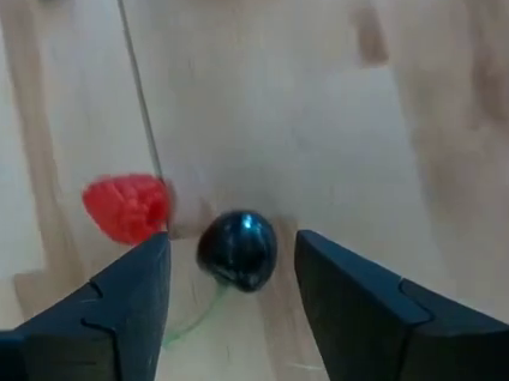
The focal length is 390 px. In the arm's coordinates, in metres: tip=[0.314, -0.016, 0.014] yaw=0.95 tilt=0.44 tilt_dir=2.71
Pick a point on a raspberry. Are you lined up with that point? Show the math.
Raspberry: pixel (126, 207)
Where the gripper would land: (241, 252)
Error right in the image: about -0.035 m
Error up in the image: about 0.012 m
Image right, in the arm's axes = (cos(yaw), sin(yaw)) = (cos(0.95), sin(0.95)) = (0.582, 0.813)
Image up, in the arm's axes = (-sin(yaw), cos(yaw)) = (-0.813, 0.582)
Move = error right * image right + error up * image up = -0.035 * (0.582, 0.813) + 0.012 * (-0.813, 0.582) = (-0.030, -0.021) m
Target = tip + move = (0.314, -0.016) + (-0.030, -0.021) = (0.284, -0.037) m
Length of the move = sqrt((-0.030)^2 + (-0.021)^2) = 0.037 m
Lined up (within 0.02 m)? 0.037 >= 0.02, so no
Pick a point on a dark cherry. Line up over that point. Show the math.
Dark cherry: pixel (238, 251)
Where the gripper would land: (241, 252)
Error right in the image: about -0.001 m
Error up in the image: about 0.000 m
Image right, in the arm's axes = (cos(yaw), sin(yaw)) = (cos(0.95), sin(0.95)) = (0.582, 0.813)
Image up, in the arm's axes = (-sin(yaw), cos(yaw)) = (-0.813, 0.582)
Move = error right * image right + error up * image up = -0.001 * (0.582, 0.813) + 0.000 * (-0.813, 0.582) = (-0.001, -0.001) m
Target = tip + move = (0.314, -0.016) + (-0.001, -0.001) = (0.313, -0.017) m
Length of the move = sqrt((-0.001)^2 + (-0.001)^2) = 0.001 m
Lined up to begin with (within 0.02 m)? 0.001 < 0.02, so yes
